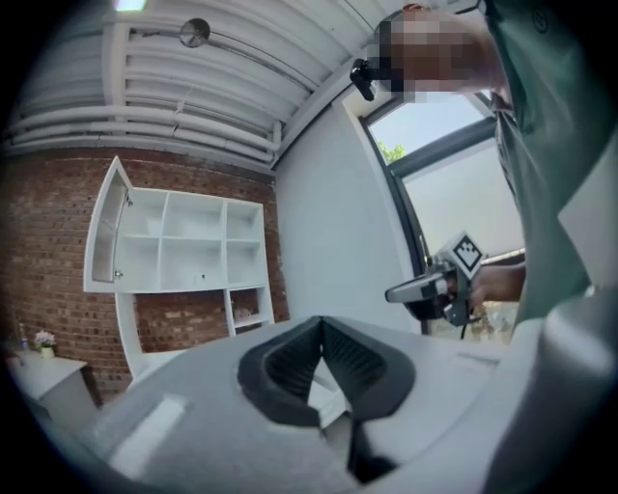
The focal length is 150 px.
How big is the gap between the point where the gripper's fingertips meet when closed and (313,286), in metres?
1.07

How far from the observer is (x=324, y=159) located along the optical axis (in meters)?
1.09

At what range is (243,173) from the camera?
1.45m

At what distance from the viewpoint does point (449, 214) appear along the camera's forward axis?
797mm

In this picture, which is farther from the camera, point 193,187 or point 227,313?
point 193,187

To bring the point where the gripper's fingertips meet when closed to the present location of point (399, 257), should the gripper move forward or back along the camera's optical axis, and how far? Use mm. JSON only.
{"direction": "forward", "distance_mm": 568}

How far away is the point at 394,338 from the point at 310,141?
157.9cm

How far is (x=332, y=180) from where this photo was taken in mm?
1022

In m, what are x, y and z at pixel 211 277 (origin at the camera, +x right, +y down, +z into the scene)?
(-0.798, 0.251, 0.978)

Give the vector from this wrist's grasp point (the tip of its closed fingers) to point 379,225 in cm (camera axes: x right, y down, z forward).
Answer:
(34.6, -16.2, 65.0)

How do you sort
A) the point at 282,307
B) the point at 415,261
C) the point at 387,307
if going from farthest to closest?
the point at 282,307 → the point at 415,261 → the point at 387,307

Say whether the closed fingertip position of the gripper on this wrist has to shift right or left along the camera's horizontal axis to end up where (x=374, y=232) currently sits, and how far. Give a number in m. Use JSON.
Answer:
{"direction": "right", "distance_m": 0.322}

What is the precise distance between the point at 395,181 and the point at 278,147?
112.6 centimetres

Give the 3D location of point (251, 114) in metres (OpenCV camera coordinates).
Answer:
(-0.667, -1.372, 1.151)

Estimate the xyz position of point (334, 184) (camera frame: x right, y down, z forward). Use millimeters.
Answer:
(139, -438, 1008)

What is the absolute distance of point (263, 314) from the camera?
3.524ft

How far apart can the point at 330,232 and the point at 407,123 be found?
113.3 centimetres

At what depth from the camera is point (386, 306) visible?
710 millimetres

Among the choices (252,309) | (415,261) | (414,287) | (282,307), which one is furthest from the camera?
(282,307)

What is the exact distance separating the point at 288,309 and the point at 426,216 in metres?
1.48

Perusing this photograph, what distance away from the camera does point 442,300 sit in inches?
7.08

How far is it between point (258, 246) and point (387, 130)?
150.0cm

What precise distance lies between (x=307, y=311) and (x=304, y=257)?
0.47 metres

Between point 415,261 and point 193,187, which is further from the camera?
point 193,187

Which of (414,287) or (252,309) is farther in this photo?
(252,309)

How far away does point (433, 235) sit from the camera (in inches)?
35.31

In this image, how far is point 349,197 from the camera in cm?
91.5
